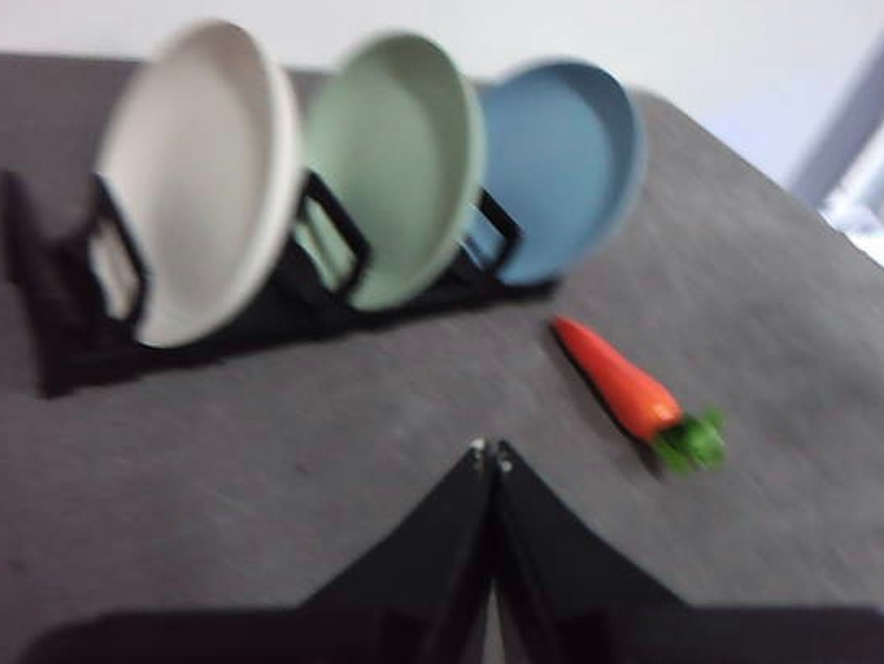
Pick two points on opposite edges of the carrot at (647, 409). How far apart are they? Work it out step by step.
True size ~ 14.5 cm
Endpoints: (570, 359), (723, 459)
Size in pixels = sqrt((723 - 570)**2 + (459 - 359)**2) = 183 px
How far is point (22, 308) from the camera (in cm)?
46.9
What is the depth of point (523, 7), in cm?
100.0
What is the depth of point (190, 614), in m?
0.058
